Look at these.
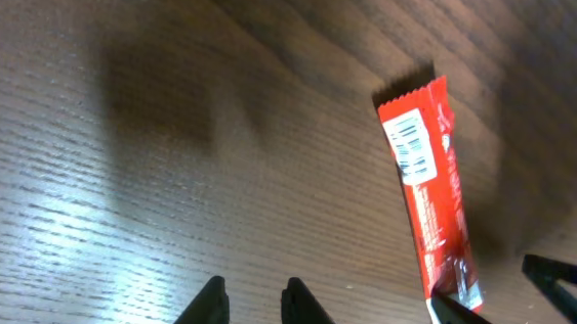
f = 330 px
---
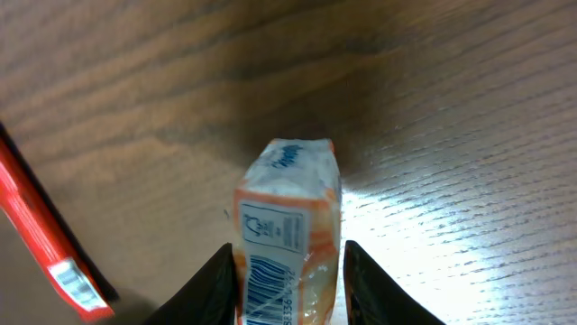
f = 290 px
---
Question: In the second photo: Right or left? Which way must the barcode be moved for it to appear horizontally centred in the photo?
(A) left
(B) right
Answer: (B)

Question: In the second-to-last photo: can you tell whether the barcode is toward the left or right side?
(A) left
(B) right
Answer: (B)

